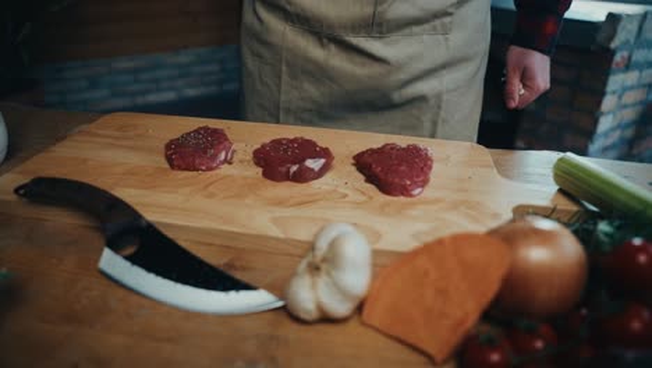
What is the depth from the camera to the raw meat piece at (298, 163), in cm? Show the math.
Edges: (252, 159), (333, 159)
Actual size across the view ≈ 8.4 cm
Apparent size = 333 - 252 = 81 px
Focal length ≈ 780 px
Depth = focal length * actual size / apparent size = 780 * 8.4 / 81 = 80.9 cm
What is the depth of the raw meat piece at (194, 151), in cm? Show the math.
Edges: (164, 149), (233, 149)
Actual size across the view ≈ 7.3 cm
Apparent size = 233 - 164 = 69 px
Depth = focal length * actual size / apparent size = 780 * 7.3 / 69 = 82.5 cm
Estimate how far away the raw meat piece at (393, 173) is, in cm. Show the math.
Edges: (353, 162), (433, 165)
Actual size across the view ≈ 8.1 cm
Apparent size = sqrt((433 - 353)^2 + (165 - 162)^2) = 80 px
Depth = focal length * actual size / apparent size = 780 * 8.1 / 80 = 79.0 cm
